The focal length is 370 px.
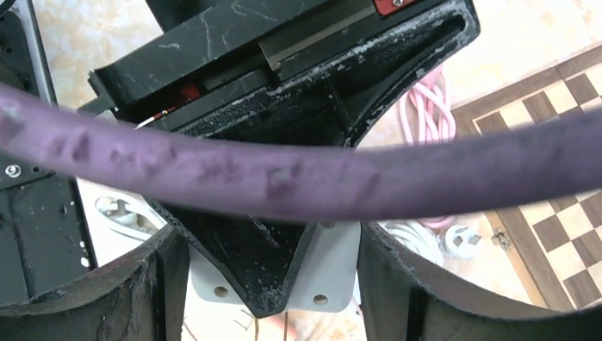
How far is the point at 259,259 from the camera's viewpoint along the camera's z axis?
128mm

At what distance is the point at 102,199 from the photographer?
13.88 inches

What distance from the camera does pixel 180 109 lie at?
3.59 inches

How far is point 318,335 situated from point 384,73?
34.3 centimetres

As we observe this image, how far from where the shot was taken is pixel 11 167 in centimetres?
37.2

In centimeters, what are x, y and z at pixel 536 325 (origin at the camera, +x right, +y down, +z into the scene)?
(2.8, 1.8, 4.5)

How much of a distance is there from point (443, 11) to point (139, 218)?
1.163ft

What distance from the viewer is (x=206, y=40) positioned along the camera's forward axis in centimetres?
8.3

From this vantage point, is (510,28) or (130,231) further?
(510,28)

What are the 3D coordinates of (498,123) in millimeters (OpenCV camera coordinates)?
(214, -51, 412)

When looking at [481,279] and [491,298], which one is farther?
[481,279]

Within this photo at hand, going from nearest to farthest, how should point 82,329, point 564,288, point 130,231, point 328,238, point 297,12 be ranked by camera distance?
point 82,329 < point 297,12 < point 328,238 < point 130,231 < point 564,288

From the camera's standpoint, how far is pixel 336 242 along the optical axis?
0.133m

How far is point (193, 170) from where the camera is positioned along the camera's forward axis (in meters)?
0.049

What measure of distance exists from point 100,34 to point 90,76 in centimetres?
40.6

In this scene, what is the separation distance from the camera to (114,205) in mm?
357

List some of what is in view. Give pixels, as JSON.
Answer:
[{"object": "purple cable", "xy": [283, 172]}]

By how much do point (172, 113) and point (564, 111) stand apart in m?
0.465
